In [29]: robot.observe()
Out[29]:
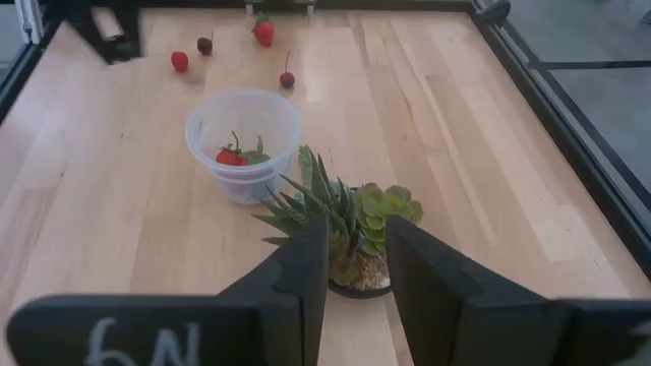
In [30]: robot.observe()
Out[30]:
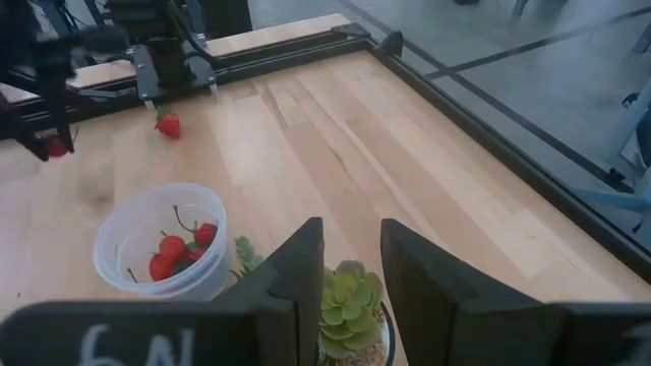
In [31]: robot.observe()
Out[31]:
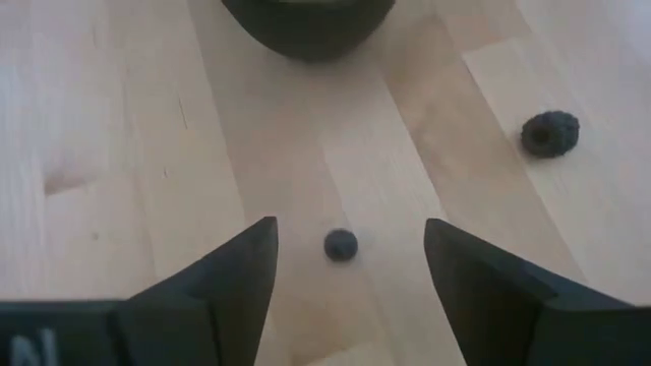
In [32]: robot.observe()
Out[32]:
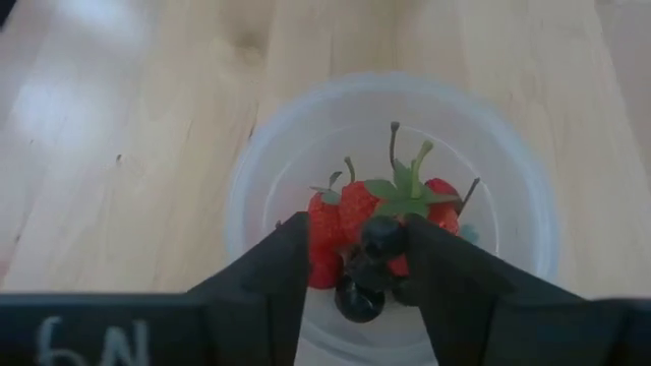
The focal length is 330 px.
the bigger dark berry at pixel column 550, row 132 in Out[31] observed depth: 16 cm.
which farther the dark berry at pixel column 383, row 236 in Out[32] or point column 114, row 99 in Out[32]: Point column 114, row 99 in Out[32].
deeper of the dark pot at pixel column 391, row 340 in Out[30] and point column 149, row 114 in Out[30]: Point column 149, row 114 in Out[30].
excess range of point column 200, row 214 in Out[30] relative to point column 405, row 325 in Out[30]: 22 cm.
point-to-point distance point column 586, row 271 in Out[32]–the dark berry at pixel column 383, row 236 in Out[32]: 14 cm.
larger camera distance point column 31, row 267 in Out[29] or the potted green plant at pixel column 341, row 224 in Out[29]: Point column 31, row 267 in Out[29].
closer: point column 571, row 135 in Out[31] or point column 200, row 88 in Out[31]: Point column 571, row 135 in Out[31].
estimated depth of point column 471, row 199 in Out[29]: 39 cm.
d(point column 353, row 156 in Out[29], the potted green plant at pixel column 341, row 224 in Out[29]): 18 cm.
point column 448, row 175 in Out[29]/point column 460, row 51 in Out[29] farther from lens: Point column 460, row 51 in Out[29].
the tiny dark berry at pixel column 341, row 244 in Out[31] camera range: 15 cm.
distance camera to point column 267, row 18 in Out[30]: 313 cm.
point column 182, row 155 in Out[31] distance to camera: 17 cm.
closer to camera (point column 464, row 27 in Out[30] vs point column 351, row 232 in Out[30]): Point column 351, row 232 in Out[30].
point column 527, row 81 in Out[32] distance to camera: 21 cm.
